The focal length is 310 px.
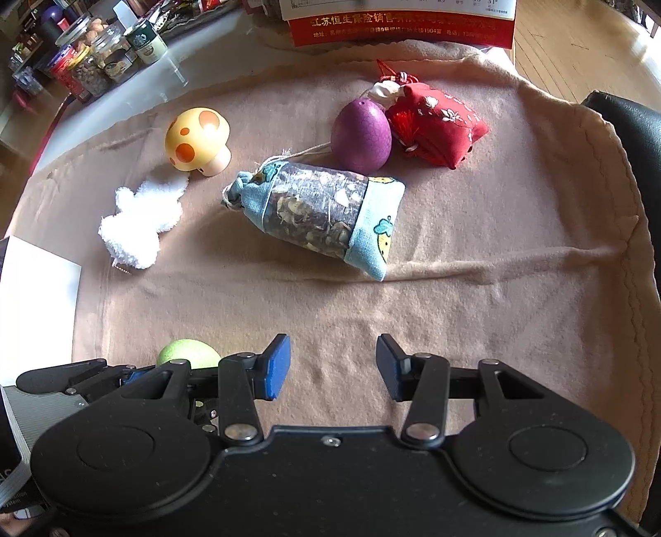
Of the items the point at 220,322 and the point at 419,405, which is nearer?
the point at 419,405

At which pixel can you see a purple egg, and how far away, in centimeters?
(361, 136), 20.1 centimeters

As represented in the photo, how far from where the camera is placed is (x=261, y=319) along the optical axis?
22.5 cm

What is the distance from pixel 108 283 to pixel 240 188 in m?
0.185

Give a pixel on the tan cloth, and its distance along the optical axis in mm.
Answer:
(454, 309), 204 mm

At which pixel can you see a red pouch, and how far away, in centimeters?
(438, 121), 19.8 centimeters

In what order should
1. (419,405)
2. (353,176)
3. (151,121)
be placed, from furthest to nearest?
(151,121), (353,176), (419,405)

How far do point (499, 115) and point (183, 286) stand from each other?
0.327 metres

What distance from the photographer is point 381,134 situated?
0.200 metres

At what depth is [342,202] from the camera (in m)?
0.194

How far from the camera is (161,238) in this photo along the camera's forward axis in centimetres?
25.6

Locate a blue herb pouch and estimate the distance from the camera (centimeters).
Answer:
(318,210), 19.5 centimeters

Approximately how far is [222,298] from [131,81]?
1.546 ft

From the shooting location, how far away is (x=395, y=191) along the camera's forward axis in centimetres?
20.0

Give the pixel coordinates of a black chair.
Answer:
[631, 136]

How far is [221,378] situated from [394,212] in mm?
157

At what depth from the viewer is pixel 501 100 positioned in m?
0.237

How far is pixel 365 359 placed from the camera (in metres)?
0.207

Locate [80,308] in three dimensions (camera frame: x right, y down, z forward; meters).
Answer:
(-0.285, 0.034, 0.257)

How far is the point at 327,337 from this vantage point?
215 mm

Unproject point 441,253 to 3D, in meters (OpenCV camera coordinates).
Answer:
(0.076, -0.018, 0.213)

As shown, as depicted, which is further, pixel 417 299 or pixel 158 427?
pixel 417 299
